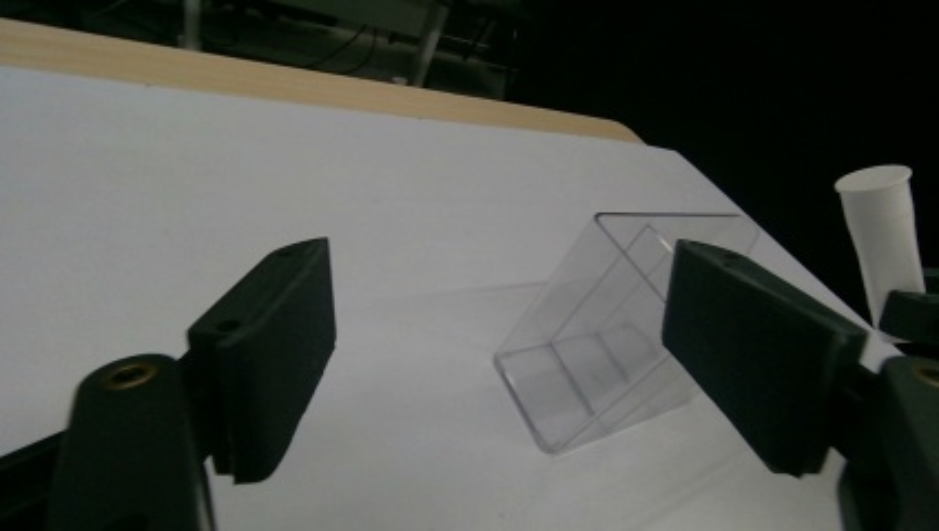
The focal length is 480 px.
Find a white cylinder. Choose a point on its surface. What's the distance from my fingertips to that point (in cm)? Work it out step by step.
Where the fingertips would meet: pixel (512, 274), depth ≈ 11.2 cm
White cylinder: pixel (871, 189), depth ≈ 21.6 cm
Forward = object depth − fingertip depth = 21.6 − 11.2 = 10.4 cm
Right of the fingertips ≈ 17.2 cm
Down from the fingertips ≈ -3.7 cm
Straight-line distance = √(forward² + right² + down²) = √(10.4² + 17.2² + (-3.7)²) = 20.4 cm
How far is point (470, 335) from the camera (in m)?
0.27
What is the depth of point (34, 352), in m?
0.18
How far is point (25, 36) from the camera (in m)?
0.32
